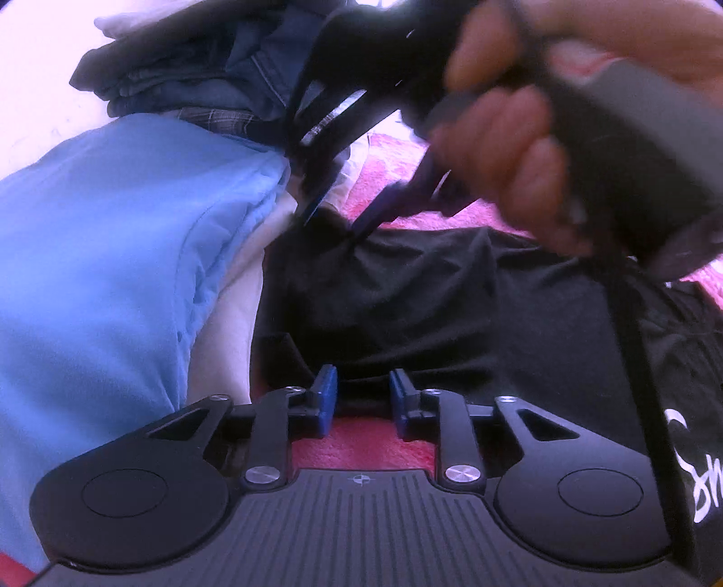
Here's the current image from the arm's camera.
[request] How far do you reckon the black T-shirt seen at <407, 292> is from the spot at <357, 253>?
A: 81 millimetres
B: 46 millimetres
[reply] B
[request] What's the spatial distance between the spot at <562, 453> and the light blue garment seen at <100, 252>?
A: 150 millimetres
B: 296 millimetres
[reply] A
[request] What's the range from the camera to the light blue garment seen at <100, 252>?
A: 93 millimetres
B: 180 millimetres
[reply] A
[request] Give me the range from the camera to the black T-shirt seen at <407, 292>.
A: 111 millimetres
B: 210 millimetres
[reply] B
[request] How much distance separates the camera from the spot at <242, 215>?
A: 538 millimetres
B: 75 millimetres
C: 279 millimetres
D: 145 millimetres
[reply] D
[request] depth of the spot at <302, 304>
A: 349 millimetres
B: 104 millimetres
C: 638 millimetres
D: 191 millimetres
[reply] D
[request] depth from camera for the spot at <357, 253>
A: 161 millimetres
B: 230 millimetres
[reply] B
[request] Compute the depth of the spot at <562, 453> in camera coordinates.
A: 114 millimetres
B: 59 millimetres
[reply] B
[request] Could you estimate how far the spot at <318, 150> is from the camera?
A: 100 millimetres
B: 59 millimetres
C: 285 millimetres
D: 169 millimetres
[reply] D
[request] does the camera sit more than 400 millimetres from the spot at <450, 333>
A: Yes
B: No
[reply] B
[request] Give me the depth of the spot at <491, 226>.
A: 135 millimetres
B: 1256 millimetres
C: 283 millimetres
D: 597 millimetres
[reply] C
